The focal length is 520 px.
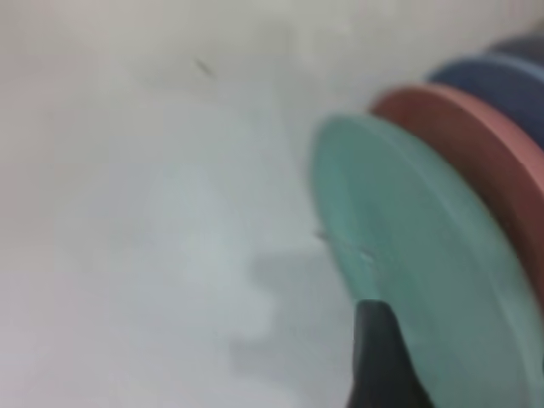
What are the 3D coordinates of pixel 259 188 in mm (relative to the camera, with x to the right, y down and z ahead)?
(-6, -16, 398)

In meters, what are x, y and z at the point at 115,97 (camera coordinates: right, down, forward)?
(-0.115, -0.084, 0.393)

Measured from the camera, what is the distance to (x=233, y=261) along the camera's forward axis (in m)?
0.394

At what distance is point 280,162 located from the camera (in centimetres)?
40.0

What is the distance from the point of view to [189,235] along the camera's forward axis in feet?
1.289

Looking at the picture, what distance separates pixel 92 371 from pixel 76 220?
0.112m

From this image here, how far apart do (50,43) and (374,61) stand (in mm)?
247

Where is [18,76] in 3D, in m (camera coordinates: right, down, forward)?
(-0.186, -0.098, 0.390)

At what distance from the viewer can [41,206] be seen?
0.387 meters

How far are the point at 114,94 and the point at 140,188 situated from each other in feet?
0.241

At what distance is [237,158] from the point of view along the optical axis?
15.65 inches

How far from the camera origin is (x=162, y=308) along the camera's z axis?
38.9 centimetres

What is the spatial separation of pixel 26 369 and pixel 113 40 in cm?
25.3

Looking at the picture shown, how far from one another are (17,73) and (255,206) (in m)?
0.204

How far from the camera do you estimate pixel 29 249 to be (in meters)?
0.386

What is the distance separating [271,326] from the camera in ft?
1.290

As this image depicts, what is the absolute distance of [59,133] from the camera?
38.9 cm

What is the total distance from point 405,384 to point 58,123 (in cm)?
36.3
